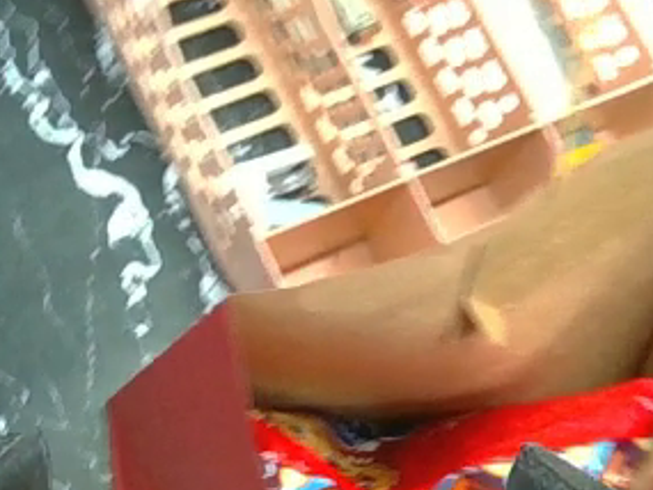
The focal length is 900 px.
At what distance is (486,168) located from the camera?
497 millimetres

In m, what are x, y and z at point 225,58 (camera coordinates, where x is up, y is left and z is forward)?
(0.108, 0.059, 0.538)

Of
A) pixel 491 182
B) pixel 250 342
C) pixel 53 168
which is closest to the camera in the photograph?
pixel 250 342

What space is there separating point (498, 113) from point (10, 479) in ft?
1.37

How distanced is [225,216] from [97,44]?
0.15 m

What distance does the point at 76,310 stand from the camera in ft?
1.56

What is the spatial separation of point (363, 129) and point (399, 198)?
0.136 ft

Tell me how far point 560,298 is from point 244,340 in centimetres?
13.0

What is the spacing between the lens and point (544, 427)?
0.31 m

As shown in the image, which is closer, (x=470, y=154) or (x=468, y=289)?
(x=468, y=289)

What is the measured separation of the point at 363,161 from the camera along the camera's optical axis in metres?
0.48

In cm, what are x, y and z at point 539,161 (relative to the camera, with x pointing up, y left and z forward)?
(4.2, -11.1, 48.3)

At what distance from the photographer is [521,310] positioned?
30.3 cm

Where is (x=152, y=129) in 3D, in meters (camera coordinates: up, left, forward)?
(0.065, 0.099, 0.517)

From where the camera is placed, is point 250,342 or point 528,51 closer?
point 250,342

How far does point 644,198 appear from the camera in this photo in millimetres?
341

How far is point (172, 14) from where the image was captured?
54.0cm

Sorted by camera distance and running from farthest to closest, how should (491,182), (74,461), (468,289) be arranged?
(491,182) → (74,461) → (468,289)

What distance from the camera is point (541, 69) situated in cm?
56.3

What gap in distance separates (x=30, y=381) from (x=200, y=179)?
13.8 cm

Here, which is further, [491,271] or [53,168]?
[53,168]

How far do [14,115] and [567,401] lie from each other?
0.34 m

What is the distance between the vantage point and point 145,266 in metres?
0.49
